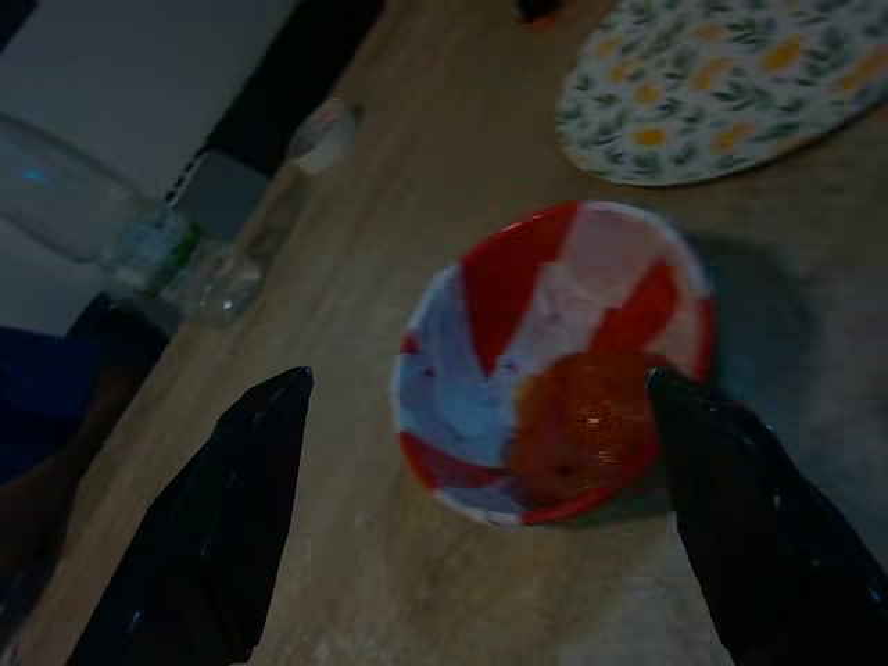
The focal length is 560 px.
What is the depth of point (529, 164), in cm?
35.2
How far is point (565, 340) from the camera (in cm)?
25.3
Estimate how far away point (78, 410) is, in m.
0.727
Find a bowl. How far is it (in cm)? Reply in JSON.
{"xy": [587, 276], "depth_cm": 23.6}
